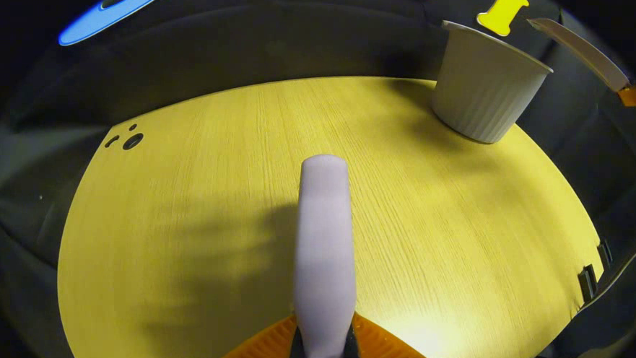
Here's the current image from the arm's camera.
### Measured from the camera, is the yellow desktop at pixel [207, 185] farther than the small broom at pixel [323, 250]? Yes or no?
yes

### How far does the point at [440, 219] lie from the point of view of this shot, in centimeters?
26.9

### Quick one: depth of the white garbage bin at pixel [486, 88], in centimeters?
27.5

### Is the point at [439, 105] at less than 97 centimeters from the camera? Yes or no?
yes

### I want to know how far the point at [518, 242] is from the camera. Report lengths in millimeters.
246

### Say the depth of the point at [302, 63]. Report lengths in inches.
17.1

